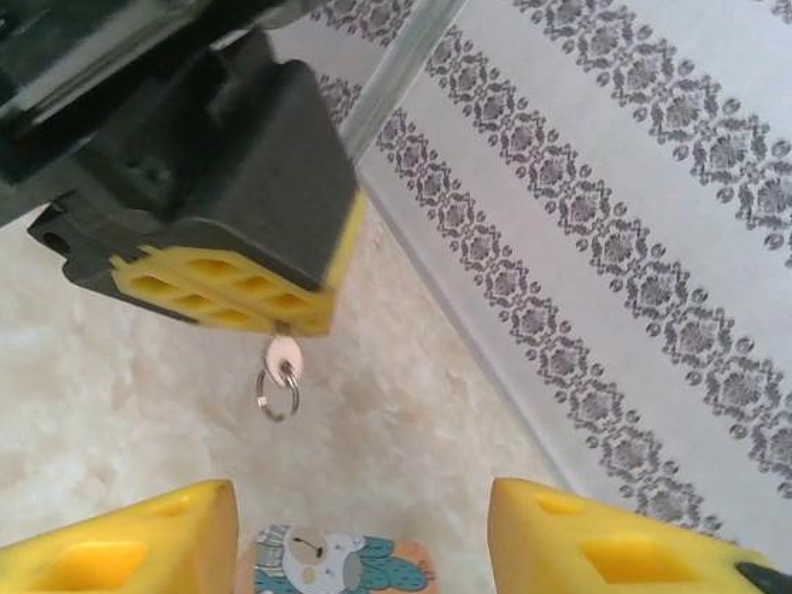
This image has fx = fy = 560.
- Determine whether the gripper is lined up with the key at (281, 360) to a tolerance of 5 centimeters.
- Yes
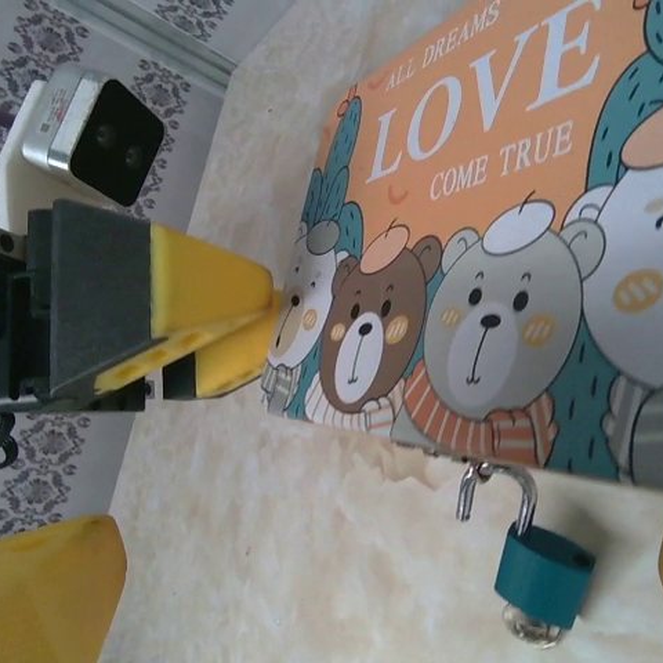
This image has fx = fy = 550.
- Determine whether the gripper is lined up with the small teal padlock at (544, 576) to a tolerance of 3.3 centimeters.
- No
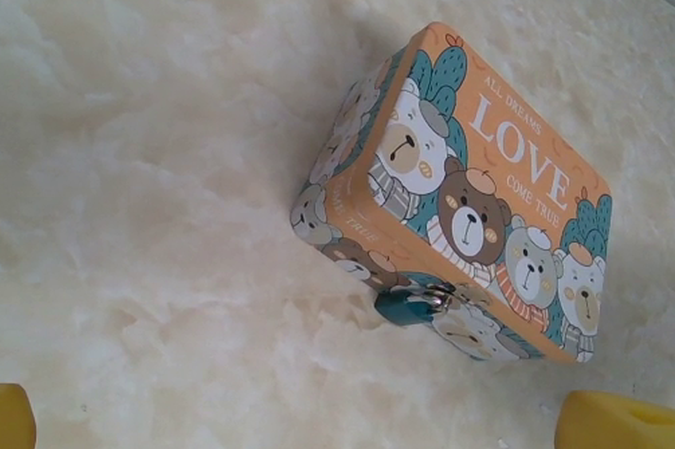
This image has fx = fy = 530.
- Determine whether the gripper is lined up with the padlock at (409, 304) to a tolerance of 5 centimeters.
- No
